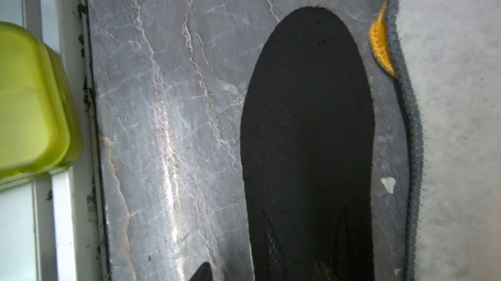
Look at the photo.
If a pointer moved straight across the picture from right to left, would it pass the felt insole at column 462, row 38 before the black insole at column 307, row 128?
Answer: yes
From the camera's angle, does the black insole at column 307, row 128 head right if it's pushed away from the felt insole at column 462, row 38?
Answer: no
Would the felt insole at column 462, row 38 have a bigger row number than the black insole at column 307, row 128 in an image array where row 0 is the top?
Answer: no
